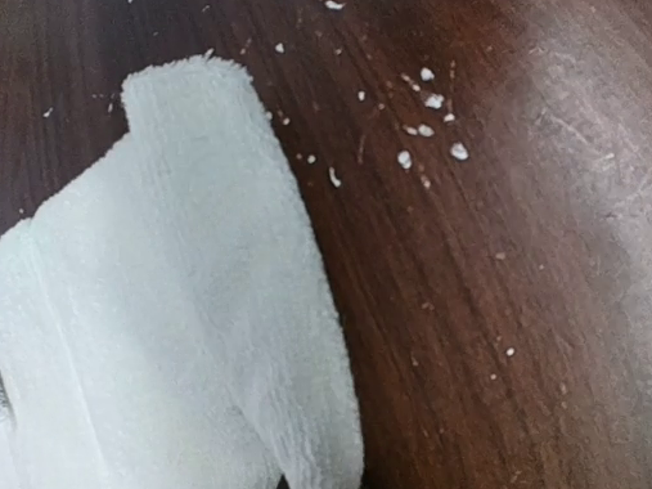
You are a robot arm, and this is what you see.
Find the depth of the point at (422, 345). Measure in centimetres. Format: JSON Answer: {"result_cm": 9.4}
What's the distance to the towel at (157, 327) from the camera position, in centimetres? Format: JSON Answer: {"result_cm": 10.5}
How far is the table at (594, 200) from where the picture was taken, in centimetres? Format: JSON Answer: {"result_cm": 8.3}
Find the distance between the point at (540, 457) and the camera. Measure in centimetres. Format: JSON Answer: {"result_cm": 7.9}
